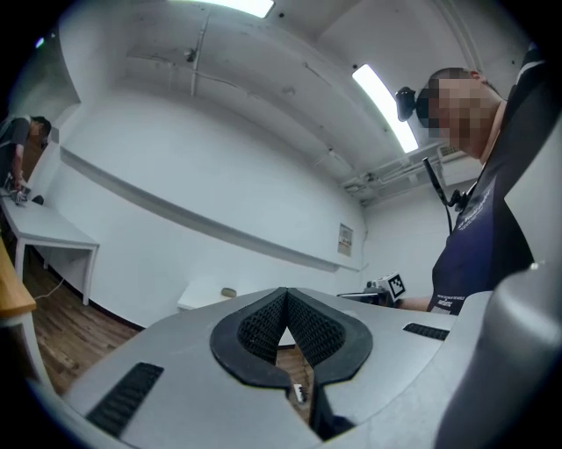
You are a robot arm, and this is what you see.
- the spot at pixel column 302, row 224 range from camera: 84 inches
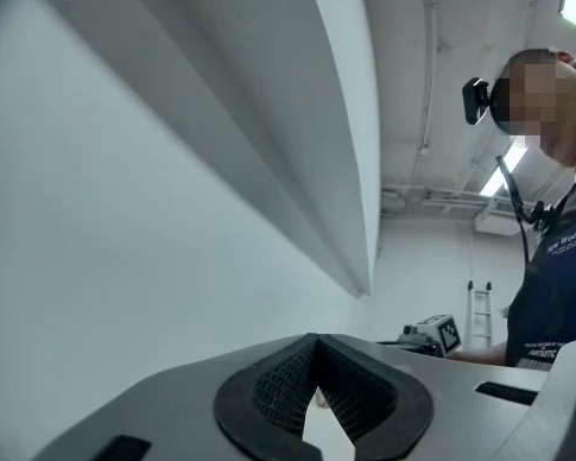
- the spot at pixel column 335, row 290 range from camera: 47 inches
